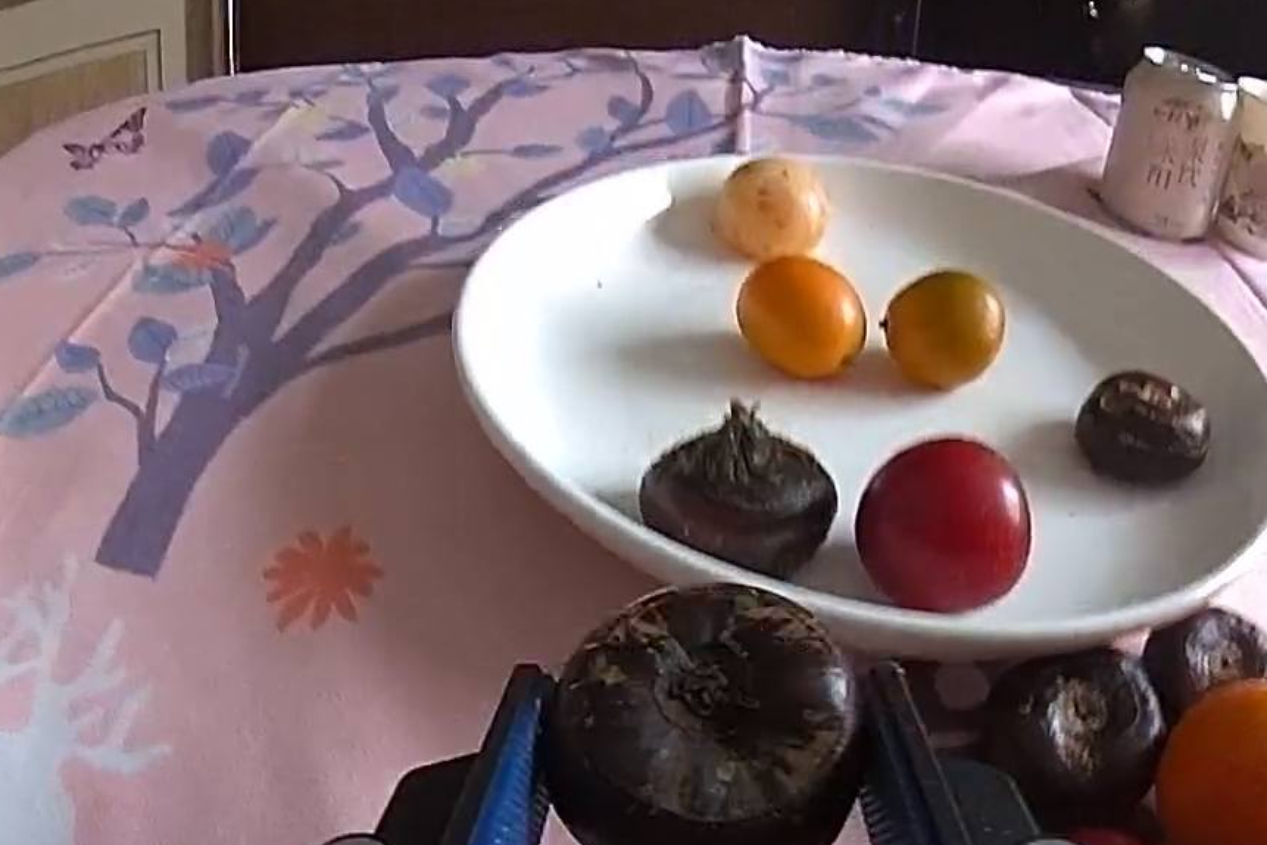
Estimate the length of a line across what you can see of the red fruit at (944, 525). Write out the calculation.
Physical size ≈ 3.9 cm
Edges: (855, 525), (1030, 525)
Size in pixels = 1030 - 855 = 175 px
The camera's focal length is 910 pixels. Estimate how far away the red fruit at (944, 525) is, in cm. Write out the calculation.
Depth = focal length * physical size / size in pixels = 910 * 3.9 / 175 = 20.3 cm
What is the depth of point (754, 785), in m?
0.099
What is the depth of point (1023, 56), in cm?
104.9
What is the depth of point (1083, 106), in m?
0.570
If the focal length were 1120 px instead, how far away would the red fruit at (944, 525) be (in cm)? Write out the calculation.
Depth = focal length * physical size / size in pixels = 1120 * 3.9 / 175 = 25.0 cm
